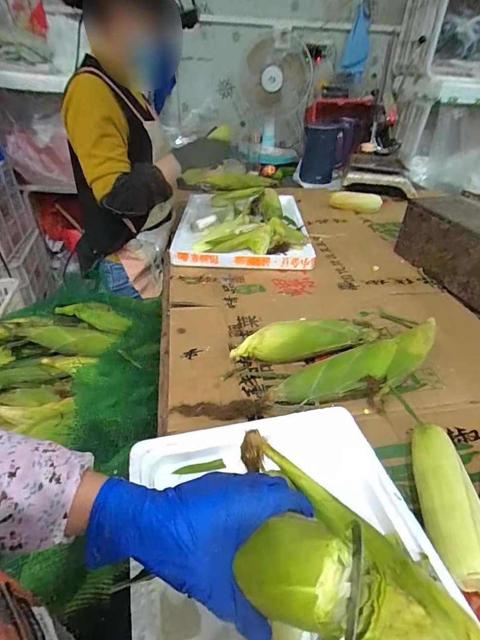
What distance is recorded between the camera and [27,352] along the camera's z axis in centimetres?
85.0

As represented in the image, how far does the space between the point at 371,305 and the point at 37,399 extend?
0.75 meters

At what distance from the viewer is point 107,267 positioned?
1.02 m

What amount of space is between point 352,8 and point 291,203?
60.91 inches

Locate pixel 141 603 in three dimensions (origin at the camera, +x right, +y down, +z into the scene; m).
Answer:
(-0.089, 0.257, 0.330)

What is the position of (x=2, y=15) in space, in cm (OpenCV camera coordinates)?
(-78.0, -100.0, 119.7)

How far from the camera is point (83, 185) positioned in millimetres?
896

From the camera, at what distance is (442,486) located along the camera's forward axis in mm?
422

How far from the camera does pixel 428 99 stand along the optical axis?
188.1 cm

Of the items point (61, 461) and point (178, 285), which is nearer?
point (61, 461)

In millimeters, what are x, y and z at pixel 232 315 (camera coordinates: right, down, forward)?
(-16, -9, 795)

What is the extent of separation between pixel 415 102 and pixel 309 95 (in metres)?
0.58

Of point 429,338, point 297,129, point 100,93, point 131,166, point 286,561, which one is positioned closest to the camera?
point 286,561

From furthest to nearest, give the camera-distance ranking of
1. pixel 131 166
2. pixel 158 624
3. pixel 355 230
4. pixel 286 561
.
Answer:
pixel 355 230 > pixel 131 166 > pixel 158 624 > pixel 286 561

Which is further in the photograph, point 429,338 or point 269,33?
point 269,33

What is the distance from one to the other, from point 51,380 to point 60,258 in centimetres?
117.3

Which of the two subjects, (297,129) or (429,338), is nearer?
(429,338)

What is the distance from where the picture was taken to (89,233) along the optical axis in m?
1.56

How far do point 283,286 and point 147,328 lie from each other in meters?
0.36

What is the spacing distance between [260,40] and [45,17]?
96.8 cm

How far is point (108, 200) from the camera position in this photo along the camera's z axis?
2.842 feet

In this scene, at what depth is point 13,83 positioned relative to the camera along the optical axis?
1.22 meters

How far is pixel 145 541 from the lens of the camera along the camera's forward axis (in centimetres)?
26.6
